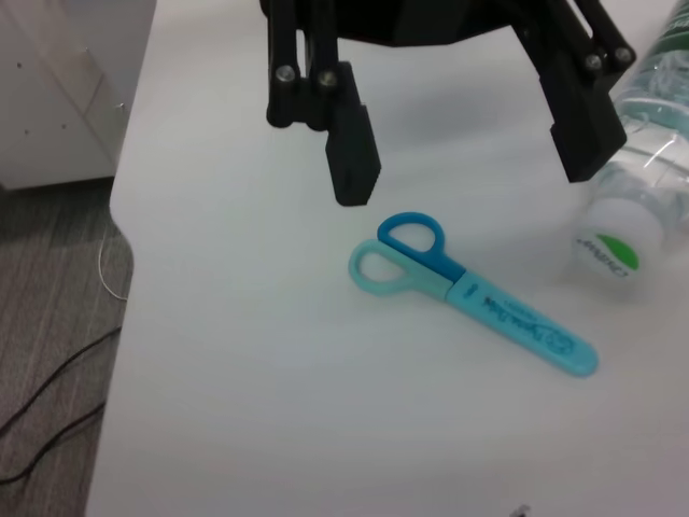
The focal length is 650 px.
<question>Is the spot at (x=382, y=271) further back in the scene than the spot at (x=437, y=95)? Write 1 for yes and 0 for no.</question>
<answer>0</answer>
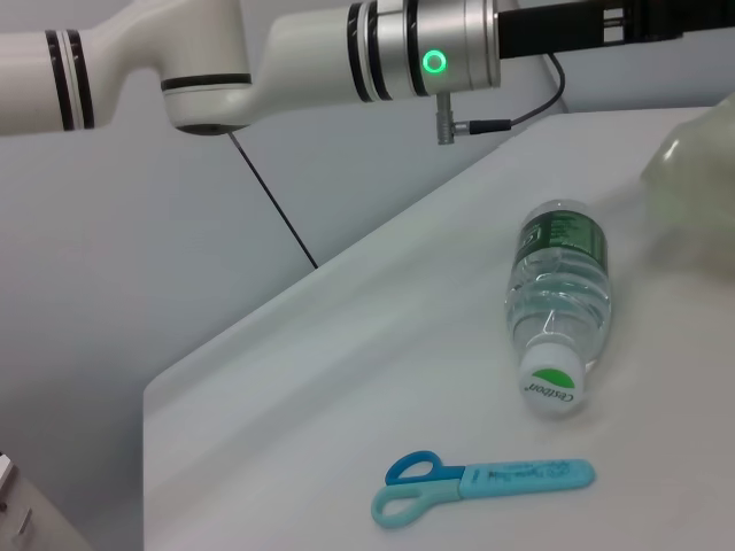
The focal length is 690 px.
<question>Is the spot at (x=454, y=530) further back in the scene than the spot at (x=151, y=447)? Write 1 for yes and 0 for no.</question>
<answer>0</answer>
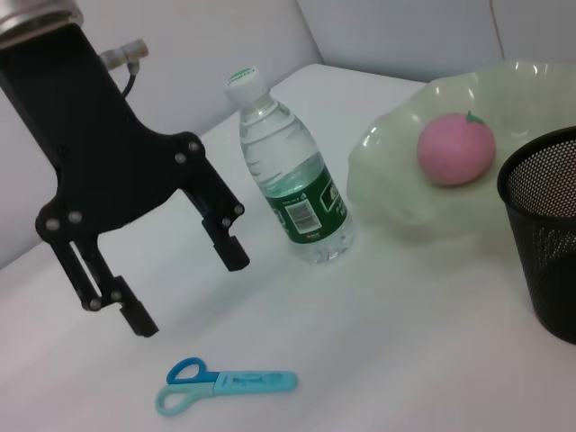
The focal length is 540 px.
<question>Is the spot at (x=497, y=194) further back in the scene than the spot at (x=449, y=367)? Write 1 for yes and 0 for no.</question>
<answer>1</answer>
